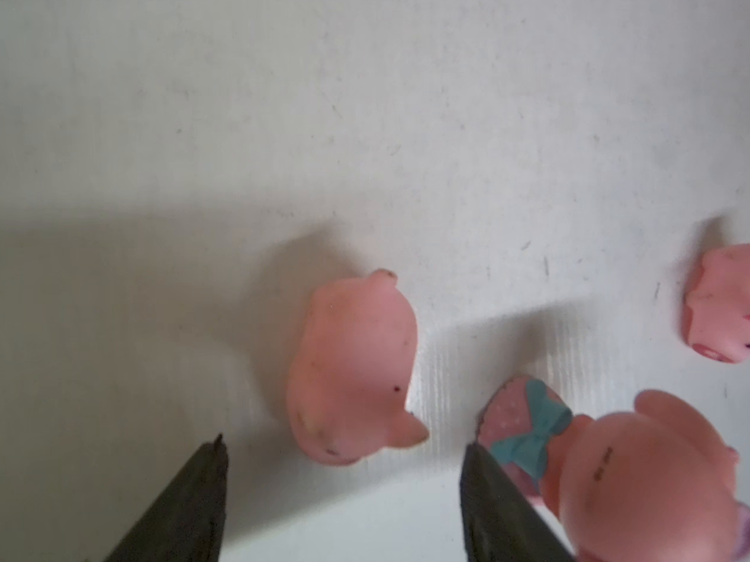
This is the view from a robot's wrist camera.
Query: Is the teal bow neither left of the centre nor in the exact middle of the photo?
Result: yes
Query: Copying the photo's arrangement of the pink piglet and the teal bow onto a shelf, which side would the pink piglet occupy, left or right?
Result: left
